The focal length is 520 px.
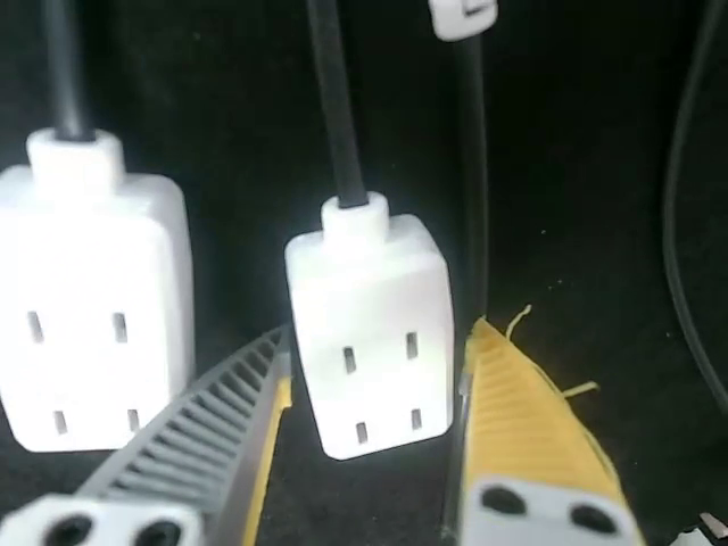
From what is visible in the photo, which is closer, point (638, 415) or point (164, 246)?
point (164, 246)

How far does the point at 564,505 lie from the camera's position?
0.247ft

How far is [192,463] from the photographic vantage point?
8.5 centimetres

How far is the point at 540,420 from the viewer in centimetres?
9.2

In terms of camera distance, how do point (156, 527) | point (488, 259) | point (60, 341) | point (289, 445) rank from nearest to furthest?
point (156, 527), point (60, 341), point (488, 259), point (289, 445)

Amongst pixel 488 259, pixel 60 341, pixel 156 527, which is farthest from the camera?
pixel 488 259

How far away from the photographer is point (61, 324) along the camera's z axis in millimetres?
89

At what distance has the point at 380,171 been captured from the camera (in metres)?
0.10

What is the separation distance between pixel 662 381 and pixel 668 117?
0.274 ft

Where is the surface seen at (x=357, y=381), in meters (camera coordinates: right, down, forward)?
(0.001, 0.023, 0.103)

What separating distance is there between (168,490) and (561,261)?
9.2 cm

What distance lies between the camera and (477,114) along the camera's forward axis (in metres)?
0.10

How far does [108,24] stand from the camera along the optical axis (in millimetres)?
80

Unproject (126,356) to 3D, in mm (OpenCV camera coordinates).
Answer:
(-40, 16, 93)

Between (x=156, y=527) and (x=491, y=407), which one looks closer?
(x=156, y=527)

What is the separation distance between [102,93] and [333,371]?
6.4 centimetres

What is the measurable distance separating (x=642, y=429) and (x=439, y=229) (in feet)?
0.35

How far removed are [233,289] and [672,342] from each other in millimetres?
117

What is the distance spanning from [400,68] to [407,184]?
0.073ft

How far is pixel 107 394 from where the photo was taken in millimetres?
97

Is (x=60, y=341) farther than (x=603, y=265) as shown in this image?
No

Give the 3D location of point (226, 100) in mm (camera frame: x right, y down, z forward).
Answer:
(-21, -29, 89)

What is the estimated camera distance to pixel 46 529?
6.8 centimetres
